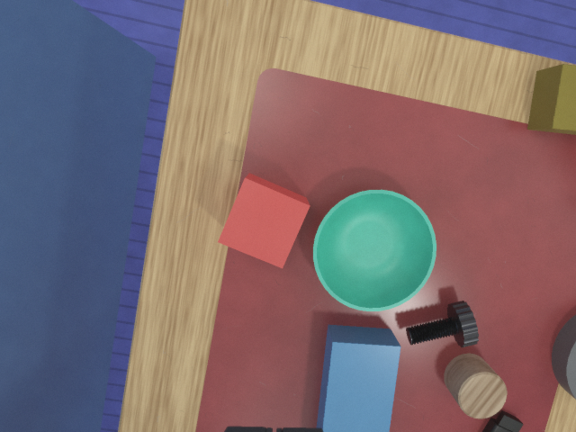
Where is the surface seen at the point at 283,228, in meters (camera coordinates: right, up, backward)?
(-0.003, -0.009, -0.352)

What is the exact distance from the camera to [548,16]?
1054 mm

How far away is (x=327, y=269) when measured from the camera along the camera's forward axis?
393mm

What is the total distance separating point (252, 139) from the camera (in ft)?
1.288

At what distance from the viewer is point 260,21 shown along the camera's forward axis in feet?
1.242

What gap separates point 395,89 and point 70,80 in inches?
19.47

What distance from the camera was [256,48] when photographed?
382 millimetres

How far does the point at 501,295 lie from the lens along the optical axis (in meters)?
0.418

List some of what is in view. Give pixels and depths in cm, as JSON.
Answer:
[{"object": "bowl", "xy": [374, 250], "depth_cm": 40.5}, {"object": "block", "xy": [265, 220], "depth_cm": 35.1}, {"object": "cylinder", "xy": [475, 386], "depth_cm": 39.0}, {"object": "bolt", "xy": [453, 325], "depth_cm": 39.5}]

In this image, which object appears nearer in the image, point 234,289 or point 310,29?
point 310,29

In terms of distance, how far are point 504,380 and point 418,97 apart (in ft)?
0.900

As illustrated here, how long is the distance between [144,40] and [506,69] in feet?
2.854

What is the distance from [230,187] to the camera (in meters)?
0.399

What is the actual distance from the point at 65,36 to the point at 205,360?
0.476 metres

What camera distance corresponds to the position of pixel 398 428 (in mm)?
437

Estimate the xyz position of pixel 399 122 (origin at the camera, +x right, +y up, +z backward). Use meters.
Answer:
(0.094, 0.079, -0.392)

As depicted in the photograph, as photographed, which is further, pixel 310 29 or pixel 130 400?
pixel 130 400
